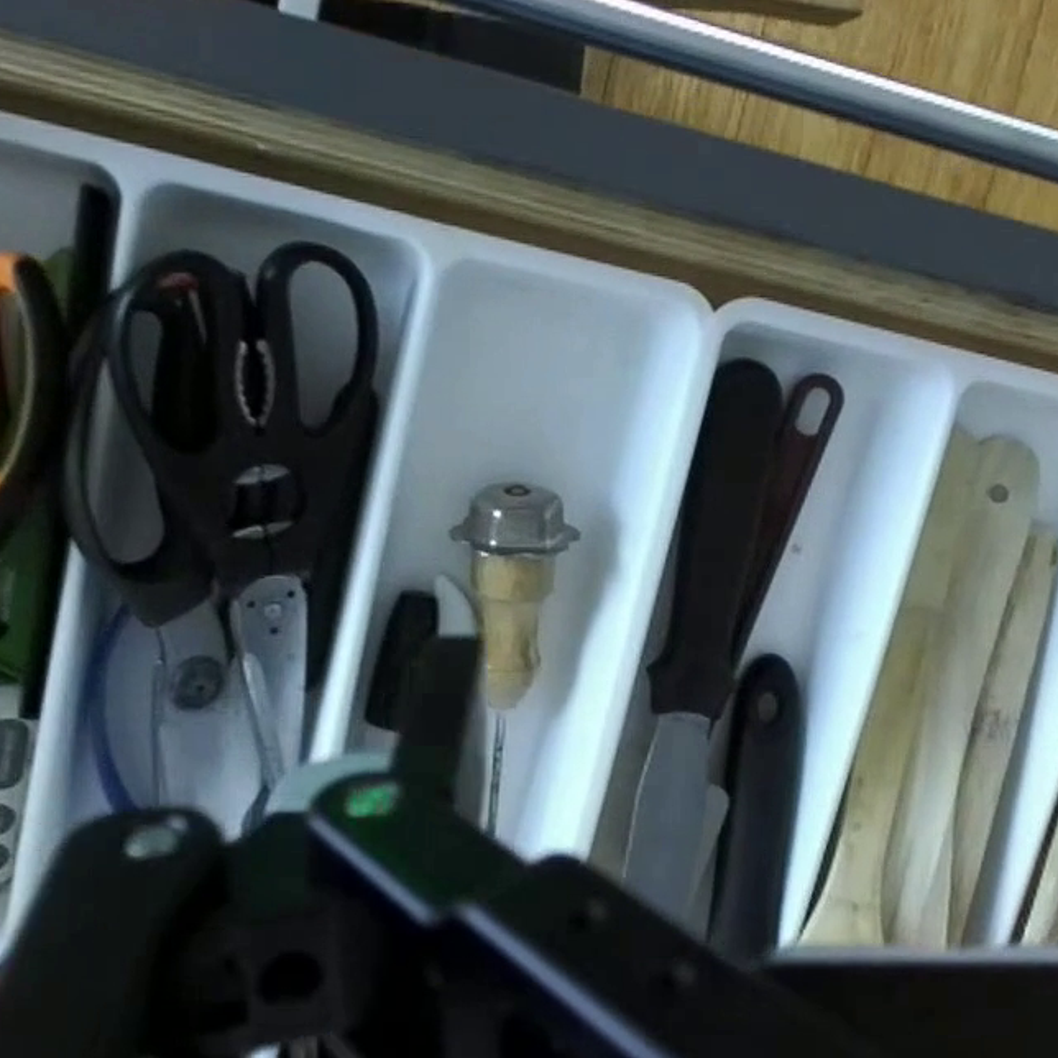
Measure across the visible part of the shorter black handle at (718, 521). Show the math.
Actual size ≈ 13.3 cm
Edges: (683, 710), (749, 360)
Apparent size = sqrt((749 - 683)^2 + (710 - 360)^2) = 356 px
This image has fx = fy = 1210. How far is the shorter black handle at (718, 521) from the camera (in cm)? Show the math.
Depth = focal length * actual size / apparent size = 1210 * 13.3 / 356 = 45.2 cm
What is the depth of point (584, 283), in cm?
39.5
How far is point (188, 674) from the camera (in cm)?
40.6
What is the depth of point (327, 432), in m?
0.40
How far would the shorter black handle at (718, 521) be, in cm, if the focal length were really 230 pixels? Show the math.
Depth = focal length * actual size / apparent size = 230 * 13.3 / 356 = 8.6 cm
